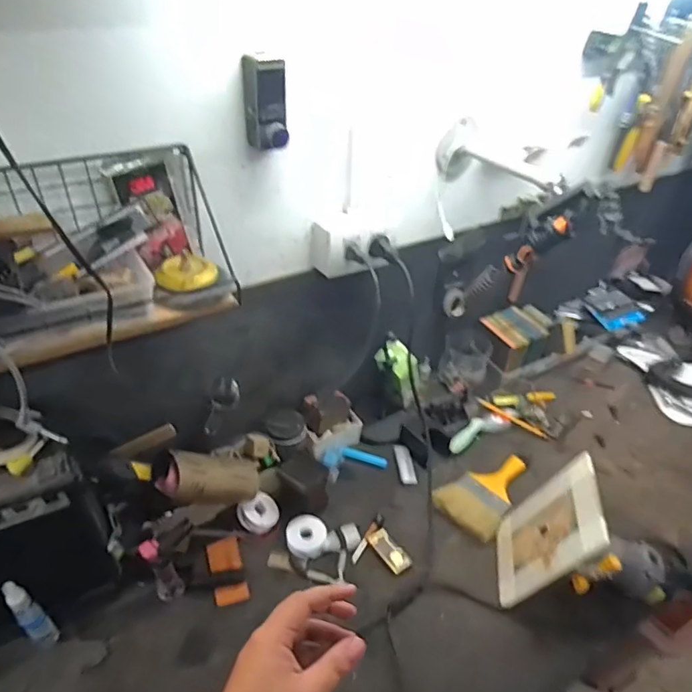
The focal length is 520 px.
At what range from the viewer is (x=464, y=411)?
40.13 inches

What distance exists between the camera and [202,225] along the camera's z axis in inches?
26.40

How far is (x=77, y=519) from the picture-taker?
66.4 centimetres

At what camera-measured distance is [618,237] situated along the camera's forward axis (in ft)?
4.16

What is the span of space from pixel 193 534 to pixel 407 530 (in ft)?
1.12

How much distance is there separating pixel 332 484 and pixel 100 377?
1.377 ft

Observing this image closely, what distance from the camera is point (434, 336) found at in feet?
3.46

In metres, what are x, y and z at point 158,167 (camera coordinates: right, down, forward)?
(-0.206, -0.190, 0.605)

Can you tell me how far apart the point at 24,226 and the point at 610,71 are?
909 mm

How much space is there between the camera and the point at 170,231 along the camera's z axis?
637 mm

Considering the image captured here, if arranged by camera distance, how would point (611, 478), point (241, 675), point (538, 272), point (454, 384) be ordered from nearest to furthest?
point (241, 675) → point (611, 478) → point (454, 384) → point (538, 272)

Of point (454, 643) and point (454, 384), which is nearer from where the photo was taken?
point (454, 643)

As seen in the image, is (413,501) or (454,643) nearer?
(454,643)

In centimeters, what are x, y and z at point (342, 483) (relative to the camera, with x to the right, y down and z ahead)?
(-0.6, 25.2, 91.0)

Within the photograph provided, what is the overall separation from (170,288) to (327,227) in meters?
0.27

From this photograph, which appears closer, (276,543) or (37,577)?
(37,577)

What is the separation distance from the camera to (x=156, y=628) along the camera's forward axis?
26.06 inches

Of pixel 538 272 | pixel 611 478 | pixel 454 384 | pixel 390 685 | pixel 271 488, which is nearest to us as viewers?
pixel 390 685

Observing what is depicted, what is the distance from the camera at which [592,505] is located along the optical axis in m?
0.65

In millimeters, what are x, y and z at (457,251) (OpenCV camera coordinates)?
(196, -156, 952)

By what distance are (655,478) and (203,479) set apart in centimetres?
80.1

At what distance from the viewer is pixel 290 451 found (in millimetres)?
880

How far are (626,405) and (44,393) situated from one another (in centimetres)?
106.8
